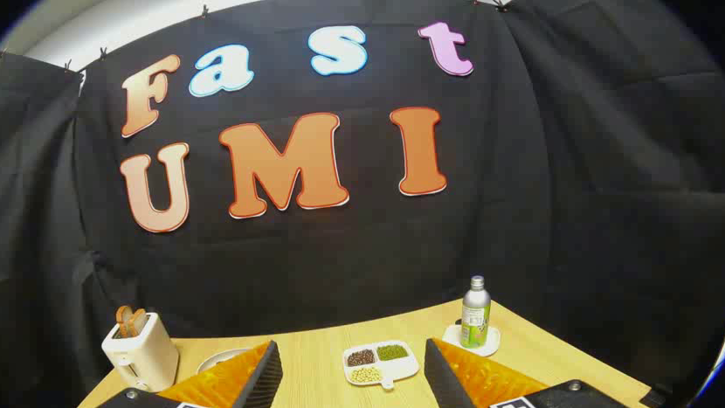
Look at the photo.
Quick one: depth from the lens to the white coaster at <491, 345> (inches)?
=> Roughly 19.4 in
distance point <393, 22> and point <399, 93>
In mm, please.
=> Roughly 330 mm
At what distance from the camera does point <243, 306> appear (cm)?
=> Roughly 78.2 cm
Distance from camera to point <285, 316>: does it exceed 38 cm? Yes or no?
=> Yes
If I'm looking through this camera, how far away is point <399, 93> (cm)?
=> Roughly 80.3 cm
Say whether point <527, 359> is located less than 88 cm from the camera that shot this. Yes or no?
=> Yes
